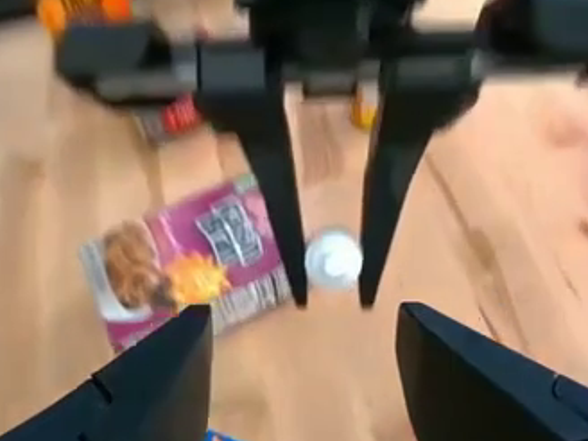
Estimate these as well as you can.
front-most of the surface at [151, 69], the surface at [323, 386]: the surface at [151, 69]
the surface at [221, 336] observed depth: 345 millimetres
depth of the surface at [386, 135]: 188 millimetres
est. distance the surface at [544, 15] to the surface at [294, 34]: 73 millimetres
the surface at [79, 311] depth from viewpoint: 362 millimetres
